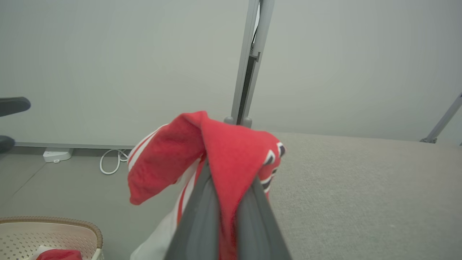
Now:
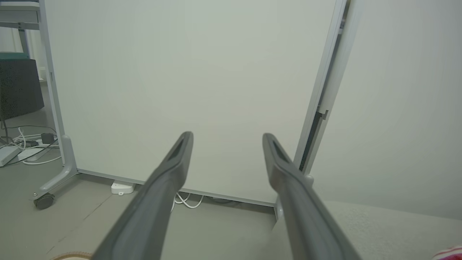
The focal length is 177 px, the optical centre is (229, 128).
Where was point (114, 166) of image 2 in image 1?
[40, 132]
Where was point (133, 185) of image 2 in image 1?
[70, 150]
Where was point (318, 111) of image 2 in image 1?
[251, 54]
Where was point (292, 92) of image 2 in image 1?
[224, 33]
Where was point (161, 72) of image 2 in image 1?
[69, 11]
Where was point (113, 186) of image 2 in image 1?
[45, 154]
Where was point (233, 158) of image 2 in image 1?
[173, 109]
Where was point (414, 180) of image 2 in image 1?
[334, 115]
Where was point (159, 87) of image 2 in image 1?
[71, 32]
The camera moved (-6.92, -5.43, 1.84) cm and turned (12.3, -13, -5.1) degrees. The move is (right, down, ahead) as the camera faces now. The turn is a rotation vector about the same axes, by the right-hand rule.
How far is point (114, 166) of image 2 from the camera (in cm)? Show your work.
In image 1: (40, 132)
Lens distortion: too large to triangulate
Depth ~ 77.5 cm
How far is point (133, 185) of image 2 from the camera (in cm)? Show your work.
In image 1: (70, 150)
Lens distortion: too large to triangulate
Depth ~ 82.8 cm
